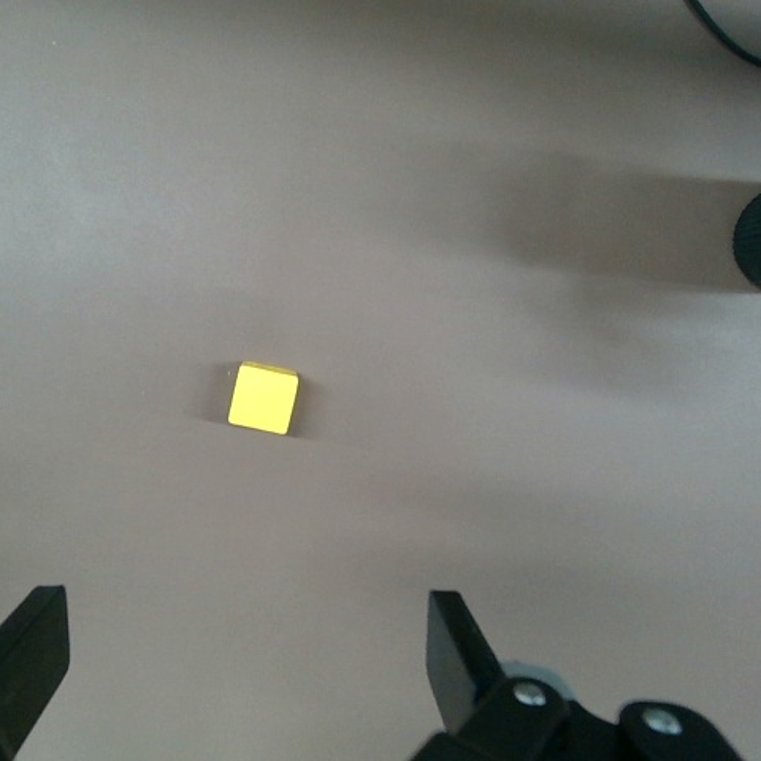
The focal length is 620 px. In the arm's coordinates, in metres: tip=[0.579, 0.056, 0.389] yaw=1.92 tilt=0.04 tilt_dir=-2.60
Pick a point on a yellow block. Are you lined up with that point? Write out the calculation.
Yellow block: at (263, 400)
Going straight down, the gripper lands at: (280, 421)
Error right in the image ≈ -0.013 m
Error up in the image ≈ 0.019 m
Image right, in the arm's axes = (cos(yaw), sin(yaw)) = (cos(1.92), sin(1.92)) = (-0.342, 0.940)
Image up, in the arm's axes = (-sin(yaw), cos(yaw)) = (-0.940, -0.342)
Move = error right · image right + error up · image up = -0.013 · (-0.342, 0.940) + 0.019 · (-0.940, -0.342) = (-0.013, -0.019) m
Target = tip + move = (0.579, 0.056) + (-0.013, -0.019) = (0.566, 0.037) m
Distance to move = √((-0.013)² + (-0.019)²) = 0.023 m
Lined up (within 0.02 m)? 0.023 ≥ 0.02, so no
